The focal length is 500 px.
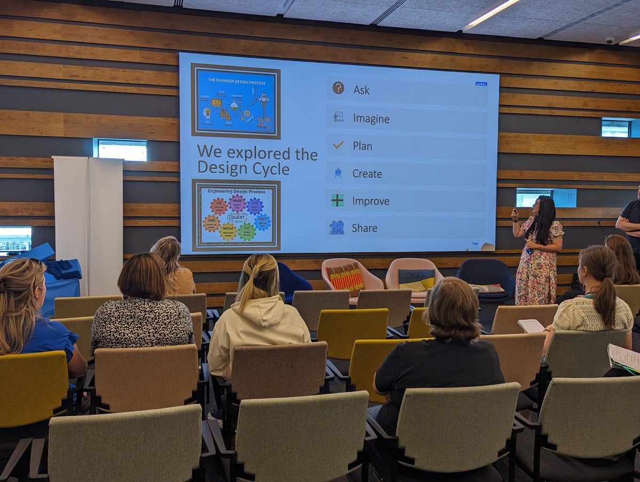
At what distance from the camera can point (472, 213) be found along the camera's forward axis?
21.8ft

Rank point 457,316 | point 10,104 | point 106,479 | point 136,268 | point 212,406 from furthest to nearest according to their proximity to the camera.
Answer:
point 10,104 → point 212,406 → point 136,268 → point 457,316 → point 106,479

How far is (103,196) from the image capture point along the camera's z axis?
5.24 metres

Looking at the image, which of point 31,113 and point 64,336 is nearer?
point 64,336

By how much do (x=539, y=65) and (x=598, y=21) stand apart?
86 centimetres

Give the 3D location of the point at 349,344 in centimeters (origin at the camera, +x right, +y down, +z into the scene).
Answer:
(19, 67, 321)

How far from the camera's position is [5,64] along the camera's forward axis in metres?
5.21

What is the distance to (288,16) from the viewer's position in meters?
5.83

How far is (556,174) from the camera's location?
697 centimetres

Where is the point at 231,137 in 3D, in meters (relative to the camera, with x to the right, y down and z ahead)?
(-1.04, -1.21, 5.80)

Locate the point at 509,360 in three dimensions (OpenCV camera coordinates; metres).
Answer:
(0.94, 0.60, 2.47)

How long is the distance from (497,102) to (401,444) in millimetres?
5929

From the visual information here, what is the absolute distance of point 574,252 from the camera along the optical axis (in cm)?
718

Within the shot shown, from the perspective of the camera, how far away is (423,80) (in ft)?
20.9

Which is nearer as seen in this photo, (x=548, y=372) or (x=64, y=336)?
(x=64, y=336)

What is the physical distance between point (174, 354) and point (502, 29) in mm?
6078

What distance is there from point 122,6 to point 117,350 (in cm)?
475

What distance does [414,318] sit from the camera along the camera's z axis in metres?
3.40

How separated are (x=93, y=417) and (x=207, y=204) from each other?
4532 millimetres

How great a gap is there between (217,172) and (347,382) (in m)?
3.92

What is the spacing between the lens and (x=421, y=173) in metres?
6.46

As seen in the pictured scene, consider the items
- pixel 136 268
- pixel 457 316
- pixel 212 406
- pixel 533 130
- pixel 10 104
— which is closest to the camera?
pixel 457 316

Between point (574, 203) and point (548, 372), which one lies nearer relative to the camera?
point (548, 372)
